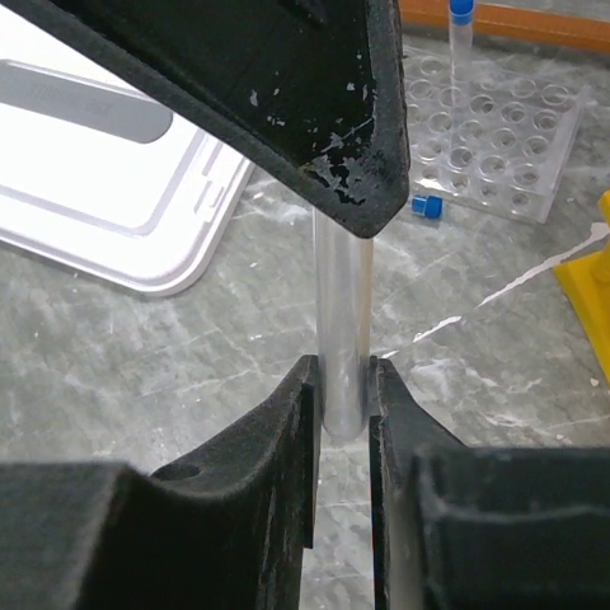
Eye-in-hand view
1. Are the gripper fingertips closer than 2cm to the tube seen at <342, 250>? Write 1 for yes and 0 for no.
0
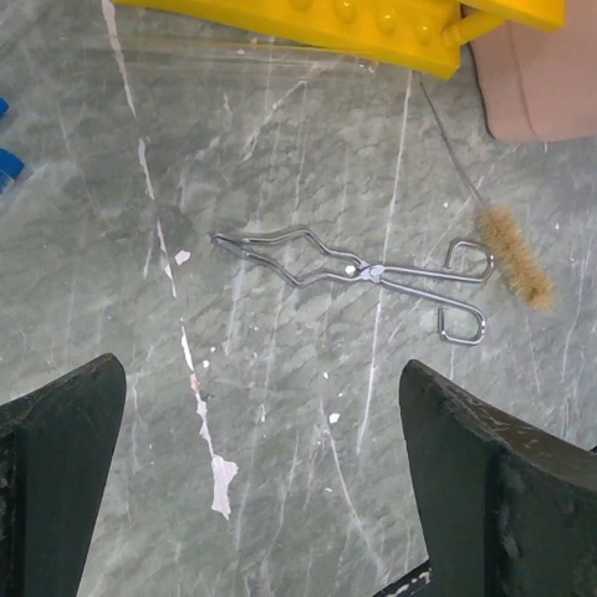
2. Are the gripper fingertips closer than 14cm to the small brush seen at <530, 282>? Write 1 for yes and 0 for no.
0
